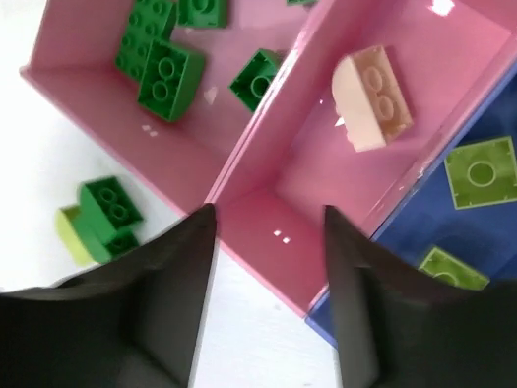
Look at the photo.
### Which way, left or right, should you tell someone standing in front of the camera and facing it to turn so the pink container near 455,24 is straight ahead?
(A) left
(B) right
(A) left

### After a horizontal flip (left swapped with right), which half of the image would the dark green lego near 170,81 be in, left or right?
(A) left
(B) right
(B) right

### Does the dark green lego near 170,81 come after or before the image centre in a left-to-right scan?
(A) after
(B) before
(B) before

